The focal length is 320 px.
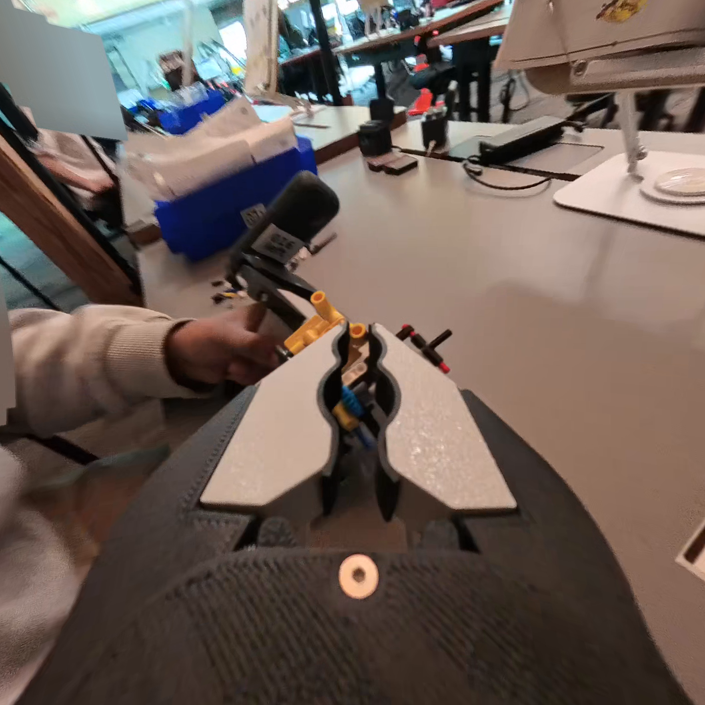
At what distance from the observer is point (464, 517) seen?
62 mm

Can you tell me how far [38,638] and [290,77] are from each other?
4.886 metres

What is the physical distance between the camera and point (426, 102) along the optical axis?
2796 millimetres

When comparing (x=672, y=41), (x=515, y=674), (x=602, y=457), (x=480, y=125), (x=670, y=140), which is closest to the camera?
(x=515, y=674)

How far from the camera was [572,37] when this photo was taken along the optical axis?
0.292 m

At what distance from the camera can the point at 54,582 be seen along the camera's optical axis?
0.832 feet

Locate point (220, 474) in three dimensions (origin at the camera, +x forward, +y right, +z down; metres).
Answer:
(0.070, -0.028, 0.027)

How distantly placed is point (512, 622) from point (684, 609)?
0.186 metres

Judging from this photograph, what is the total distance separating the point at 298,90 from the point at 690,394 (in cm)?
492.1

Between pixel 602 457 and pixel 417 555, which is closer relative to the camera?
pixel 417 555

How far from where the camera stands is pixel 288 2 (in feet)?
14.302

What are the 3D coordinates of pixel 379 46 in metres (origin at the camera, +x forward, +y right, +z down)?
(2.304, 0.194, -2.175)

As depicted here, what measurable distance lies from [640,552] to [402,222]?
1.445 feet

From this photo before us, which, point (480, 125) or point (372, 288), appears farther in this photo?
point (480, 125)

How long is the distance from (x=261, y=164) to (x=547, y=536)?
1.988ft

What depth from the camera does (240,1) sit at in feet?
15.132

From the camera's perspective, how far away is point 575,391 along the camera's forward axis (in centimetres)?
23.2

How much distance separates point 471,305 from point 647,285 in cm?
14.8

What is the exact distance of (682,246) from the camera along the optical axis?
0.987 ft

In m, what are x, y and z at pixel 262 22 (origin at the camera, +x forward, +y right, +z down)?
(1.018, -0.280, -1.025)

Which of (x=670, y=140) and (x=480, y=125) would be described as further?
(x=480, y=125)

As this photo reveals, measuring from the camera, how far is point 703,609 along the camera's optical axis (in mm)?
144

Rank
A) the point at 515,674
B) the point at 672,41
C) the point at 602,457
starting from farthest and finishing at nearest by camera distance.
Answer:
the point at 672,41 > the point at 602,457 > the point at 515,674
